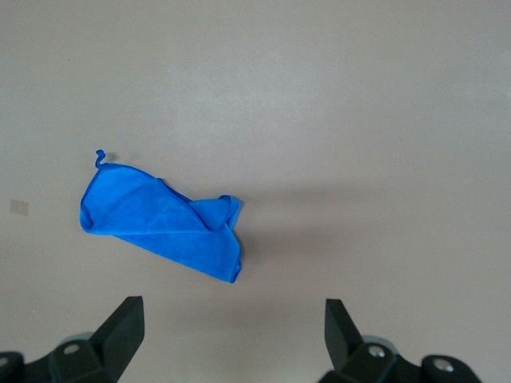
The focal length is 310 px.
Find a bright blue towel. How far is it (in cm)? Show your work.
Position in the image: (128, 205)
Endpoints: (87, 188), (237, 242)
Size in the image = sqrt((237 - 87)^2 + (242 - 188)^2) = 159 px
Real size ≈ 26.9 cm
Depth = focal length * real size / size in the image = 310 * 26.9 / 159 = 52.4 cm
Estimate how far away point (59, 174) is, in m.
0.517
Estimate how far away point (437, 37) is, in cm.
48.7
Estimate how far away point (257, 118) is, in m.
0.505
